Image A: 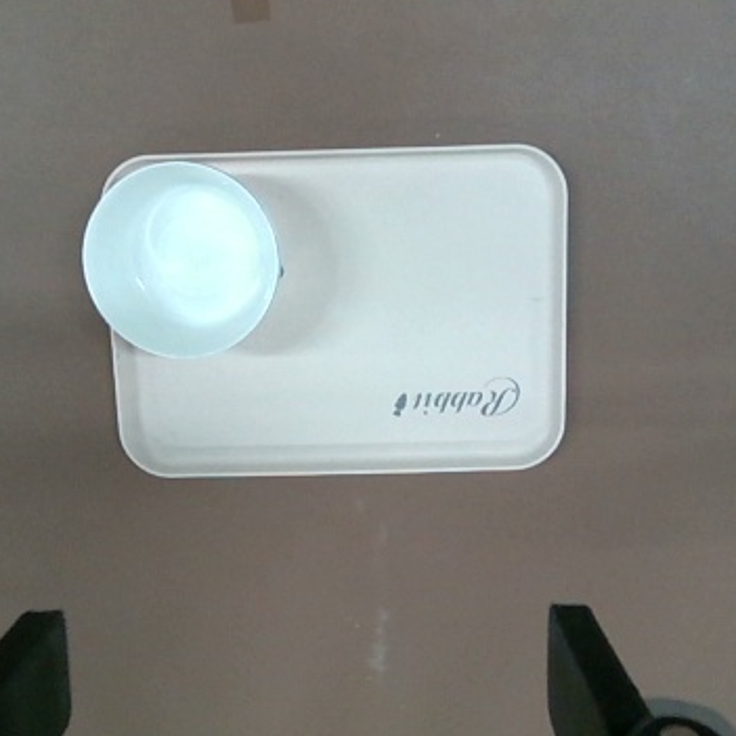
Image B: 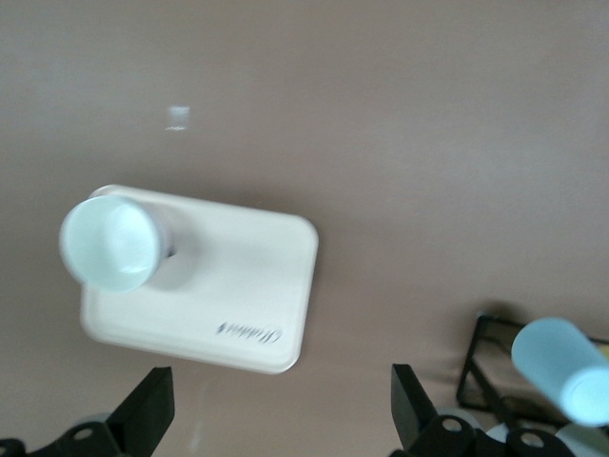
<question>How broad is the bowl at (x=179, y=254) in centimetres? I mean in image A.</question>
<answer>about 11.6 cm</answer>
